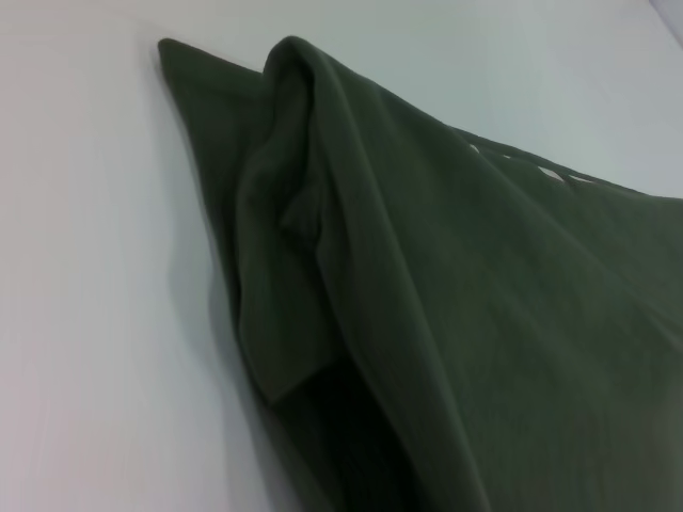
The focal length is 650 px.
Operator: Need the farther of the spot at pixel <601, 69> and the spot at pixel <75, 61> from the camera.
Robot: The spot at pixel <601, 69> is deeper.
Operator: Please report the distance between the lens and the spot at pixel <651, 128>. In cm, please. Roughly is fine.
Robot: Around 64 cm.
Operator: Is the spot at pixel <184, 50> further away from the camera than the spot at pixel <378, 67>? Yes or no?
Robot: no
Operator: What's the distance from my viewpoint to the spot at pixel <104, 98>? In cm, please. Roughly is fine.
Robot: 24 cm, roughly.
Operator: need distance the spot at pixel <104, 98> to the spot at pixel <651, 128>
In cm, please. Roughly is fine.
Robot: I get 56 cm.
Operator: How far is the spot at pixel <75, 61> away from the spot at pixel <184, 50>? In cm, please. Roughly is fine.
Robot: The distance is about 5 cm.
